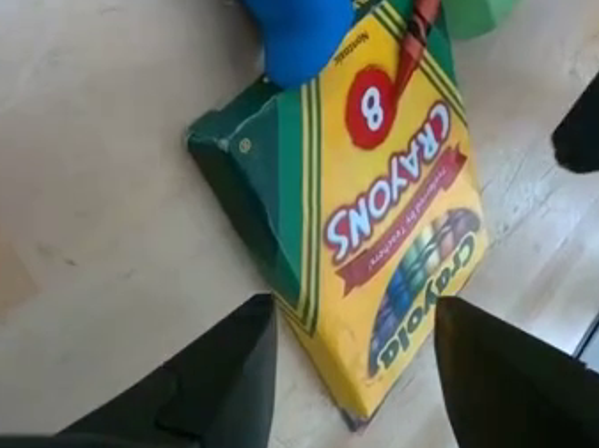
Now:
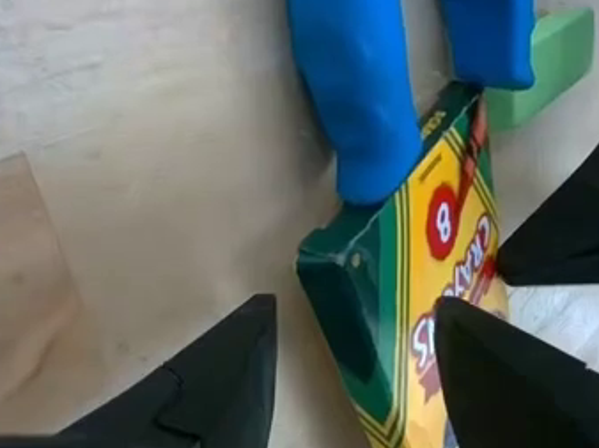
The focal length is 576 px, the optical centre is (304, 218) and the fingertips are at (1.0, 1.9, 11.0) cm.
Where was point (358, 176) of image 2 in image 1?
[287, 54]
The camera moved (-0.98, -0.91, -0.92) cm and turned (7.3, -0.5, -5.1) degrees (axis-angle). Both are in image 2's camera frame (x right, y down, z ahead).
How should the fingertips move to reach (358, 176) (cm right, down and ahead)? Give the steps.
Match in image 1: (287, 54)
Lens distortion: small
With the camera's turn undone = (287, 54) rotated by (-7.3, 0.5, 5.1) degrees = (303, 130)
Parallax in x = 303 - 358 = -55 px
Pixels from centre = 303 - 304 = -1 px
Depth = (focal length * move right - pixels from centre * move ahead) / parallax = (576 * (-0.98) - (-1) * (-0.92)) / (-55) = (-564.48 - 0.92) / (-55) = -565.4 / (-55) = 10.3 cm
Right of the camera = (x - centre x) * depth / focal length = (358 - 304) * 10.3 / 576 = 1.0 cm
Down from the camera = (y - centre y) * depth / focal length = (176 - 218) * 10.3 / 576 = -0.8 cm
From the fingertips = (right, down, depth) - fingertips = (1.0, -0.8, 10.3) - (1.0, 1.9, 11.0) = (0.0, -2.7, -0.7) cm
Between the fingers? no
